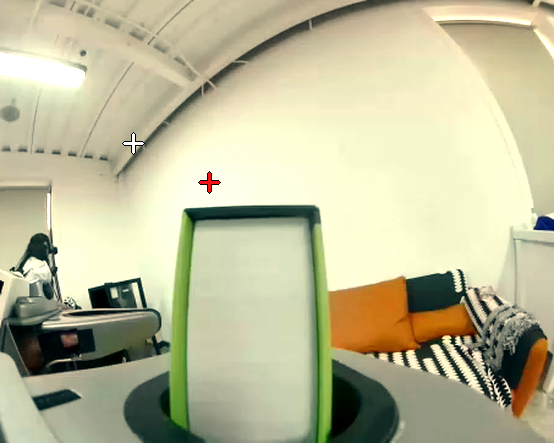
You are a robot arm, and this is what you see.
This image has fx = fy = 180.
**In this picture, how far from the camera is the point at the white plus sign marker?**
Around 184.8 cm.

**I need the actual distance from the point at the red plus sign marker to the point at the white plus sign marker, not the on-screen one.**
Around 136.8 cm.

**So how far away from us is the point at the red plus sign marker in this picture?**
Around 152.0 cm.

